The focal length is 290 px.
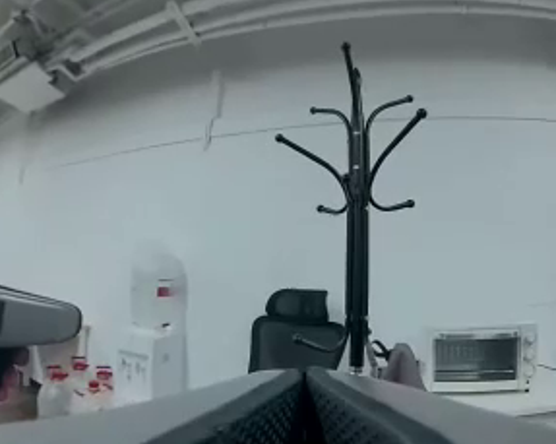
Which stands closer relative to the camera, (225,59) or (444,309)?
(444,309)

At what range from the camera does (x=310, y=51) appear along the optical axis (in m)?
2.10

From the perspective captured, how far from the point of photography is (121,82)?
2655 mm

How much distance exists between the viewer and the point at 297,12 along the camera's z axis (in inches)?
67.07

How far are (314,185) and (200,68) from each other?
153.6 cm

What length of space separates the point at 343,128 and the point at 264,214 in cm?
77.0

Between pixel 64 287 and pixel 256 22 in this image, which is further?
pixel 64 287

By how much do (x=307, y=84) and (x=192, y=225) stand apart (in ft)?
4.29

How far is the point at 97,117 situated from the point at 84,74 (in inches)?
17.26

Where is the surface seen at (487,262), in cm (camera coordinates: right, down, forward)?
(116.6, 22.9, 139.6)

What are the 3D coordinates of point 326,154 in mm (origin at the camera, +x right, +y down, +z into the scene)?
(309, -439, 1844)

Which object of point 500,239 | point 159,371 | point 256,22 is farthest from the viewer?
point 256,22

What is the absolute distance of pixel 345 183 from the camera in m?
0.71

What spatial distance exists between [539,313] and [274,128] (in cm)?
204.0

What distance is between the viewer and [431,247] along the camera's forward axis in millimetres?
1512

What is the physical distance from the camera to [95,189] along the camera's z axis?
7.843 ft

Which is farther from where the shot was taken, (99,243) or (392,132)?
(99,243)

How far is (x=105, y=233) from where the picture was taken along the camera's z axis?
87.90 inches

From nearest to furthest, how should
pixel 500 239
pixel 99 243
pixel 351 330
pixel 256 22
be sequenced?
pixel 351 330 → pixel 500 239 → pixel 256 22 → pixel 99 243

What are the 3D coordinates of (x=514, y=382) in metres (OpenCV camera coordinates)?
(0.915, 0.639, 0.851)

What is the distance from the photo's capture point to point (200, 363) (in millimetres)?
1758

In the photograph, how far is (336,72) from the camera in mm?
1989

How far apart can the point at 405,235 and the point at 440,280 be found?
1.046 ft
